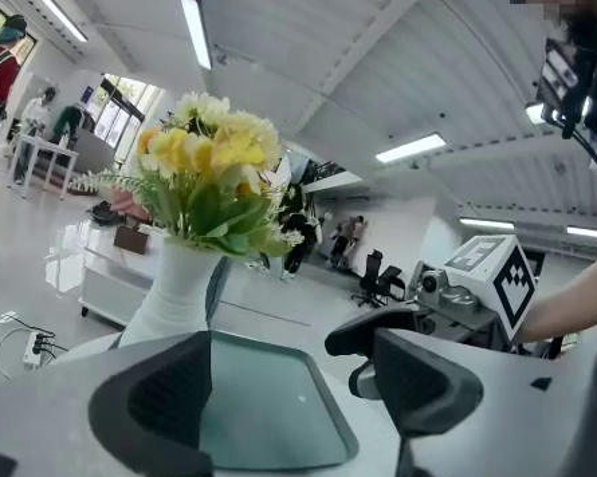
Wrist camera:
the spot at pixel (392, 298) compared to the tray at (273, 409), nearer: The tray at (273, 409)
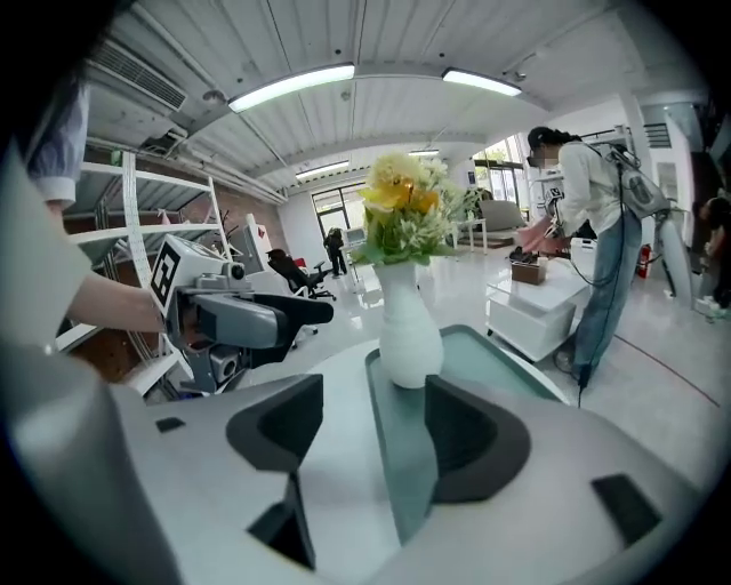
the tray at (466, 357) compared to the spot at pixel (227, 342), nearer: The spot at pixel (227, 342)
